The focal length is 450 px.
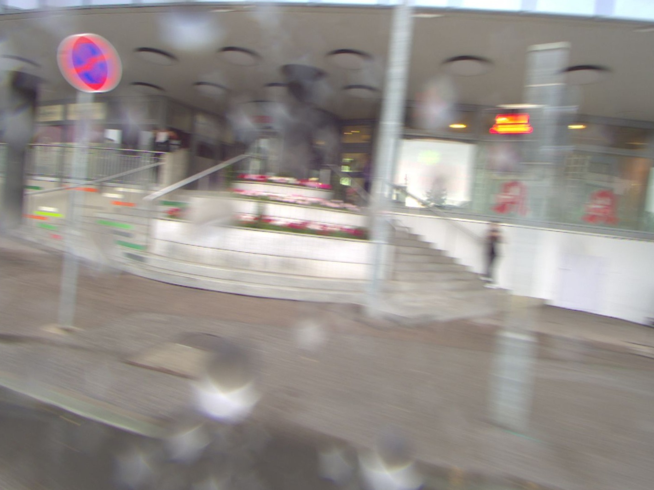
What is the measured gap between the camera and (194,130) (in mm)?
16456

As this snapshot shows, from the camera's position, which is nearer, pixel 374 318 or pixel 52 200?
pixel 374 318

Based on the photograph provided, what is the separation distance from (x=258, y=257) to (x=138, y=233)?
3.99 meters

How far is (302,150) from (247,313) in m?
5.56

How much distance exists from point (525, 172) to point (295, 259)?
17.0ft

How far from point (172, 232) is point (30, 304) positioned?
325 cm

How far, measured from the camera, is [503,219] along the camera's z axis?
12664 mm

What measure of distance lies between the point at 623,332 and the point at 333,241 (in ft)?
22.2

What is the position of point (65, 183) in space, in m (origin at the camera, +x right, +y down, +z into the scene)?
(-8.13, -1.84, 14.15)

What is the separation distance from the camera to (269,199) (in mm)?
9421

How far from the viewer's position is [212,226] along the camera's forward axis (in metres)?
8.56

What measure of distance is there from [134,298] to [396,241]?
17.3 ft

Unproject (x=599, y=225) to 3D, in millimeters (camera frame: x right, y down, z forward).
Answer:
(7589, -509, 12624)

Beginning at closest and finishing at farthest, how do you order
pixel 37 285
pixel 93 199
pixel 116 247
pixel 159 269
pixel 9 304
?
pixel 9 304, pixel 37 285, pixel 159 269, pixel 116 247, pixel 93 199

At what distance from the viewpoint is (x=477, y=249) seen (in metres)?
12.7

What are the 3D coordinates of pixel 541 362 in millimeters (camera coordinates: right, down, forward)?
(3035, 1597, 6375)

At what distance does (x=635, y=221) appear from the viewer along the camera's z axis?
497 inches

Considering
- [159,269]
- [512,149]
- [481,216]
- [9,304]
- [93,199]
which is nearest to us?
[512,149]

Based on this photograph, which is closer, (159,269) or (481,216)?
(159,269)

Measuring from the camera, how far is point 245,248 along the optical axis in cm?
839

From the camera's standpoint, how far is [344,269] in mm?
8700

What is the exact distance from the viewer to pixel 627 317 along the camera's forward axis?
41.5ft

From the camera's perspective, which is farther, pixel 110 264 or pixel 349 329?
pixel 110 264
